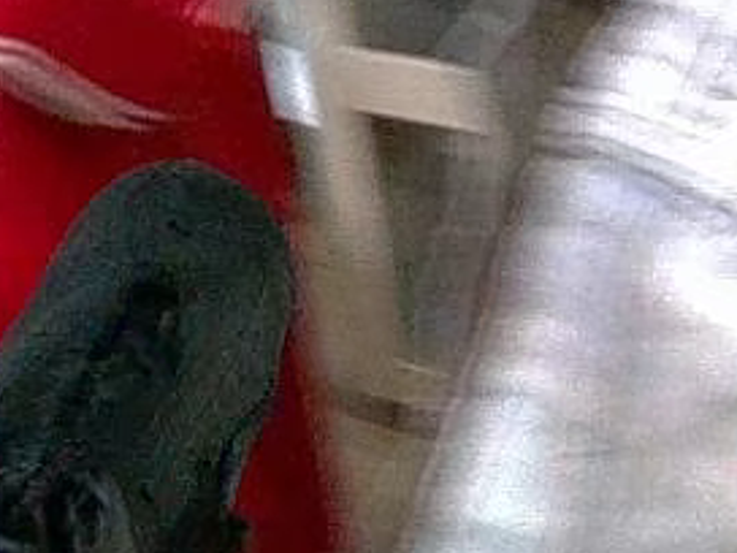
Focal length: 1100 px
How far is pixel (651,492) from where the picture was taken? Measure in centimeters.
19.1
Depth order question: does pixel (180,28) come after pixel (686,421) going away from the camera? (yes/no)
Yes.
Is the gap between the camera and pixel (134,492) smaller than 20 centimetres? (yes/no)
Yes.
depth from camera for pixel (74,521)
Measure in centimeters.
6.8
Does pixel (185,174) lie beyond 4 centimetres of the camera? (yes/no)
Yes.
